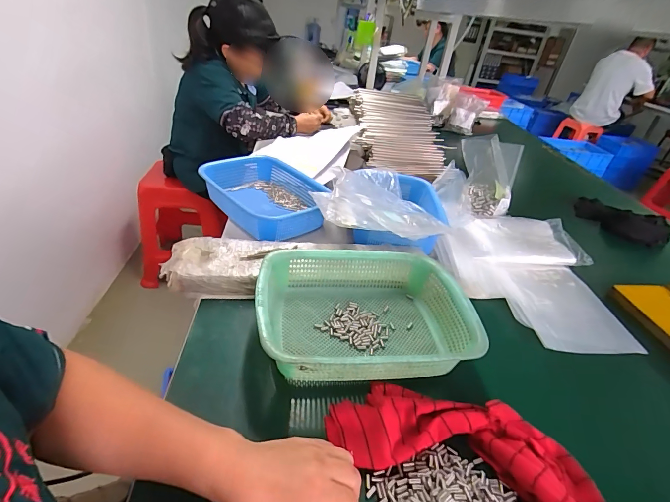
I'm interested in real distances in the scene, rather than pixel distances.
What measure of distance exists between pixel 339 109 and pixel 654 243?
4.158ft

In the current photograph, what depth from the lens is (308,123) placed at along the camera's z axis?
4.350 ft

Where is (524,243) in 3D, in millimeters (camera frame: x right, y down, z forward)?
(423, -17, 786)

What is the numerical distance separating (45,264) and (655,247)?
2.191m

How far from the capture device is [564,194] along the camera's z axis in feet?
4.834

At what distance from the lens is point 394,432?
39.3 centimetres

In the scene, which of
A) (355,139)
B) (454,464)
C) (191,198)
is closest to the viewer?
(454,464)

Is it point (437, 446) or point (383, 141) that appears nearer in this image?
point (437, 446)

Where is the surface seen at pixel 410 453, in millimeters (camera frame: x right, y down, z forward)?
(82, 220, 382)

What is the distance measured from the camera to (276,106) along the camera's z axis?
4.728 ft

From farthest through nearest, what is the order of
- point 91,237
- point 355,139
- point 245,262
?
1. point 91,237
2. point 355,139
3. point 245,262

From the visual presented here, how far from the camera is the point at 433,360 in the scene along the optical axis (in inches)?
16.58

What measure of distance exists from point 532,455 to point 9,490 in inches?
17.56

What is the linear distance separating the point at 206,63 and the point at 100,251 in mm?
1049

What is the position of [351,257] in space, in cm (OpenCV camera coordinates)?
(2.7, 1.0, 58.3)

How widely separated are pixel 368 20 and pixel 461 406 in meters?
1.628

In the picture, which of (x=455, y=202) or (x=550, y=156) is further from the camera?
(x=550, y=156)

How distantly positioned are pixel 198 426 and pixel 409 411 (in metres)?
0.231

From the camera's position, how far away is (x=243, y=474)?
0.307m

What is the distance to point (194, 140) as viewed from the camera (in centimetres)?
127.3

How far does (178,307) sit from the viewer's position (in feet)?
5.226

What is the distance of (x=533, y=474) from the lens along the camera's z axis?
362 mm

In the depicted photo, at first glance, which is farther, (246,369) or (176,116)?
(176,116)
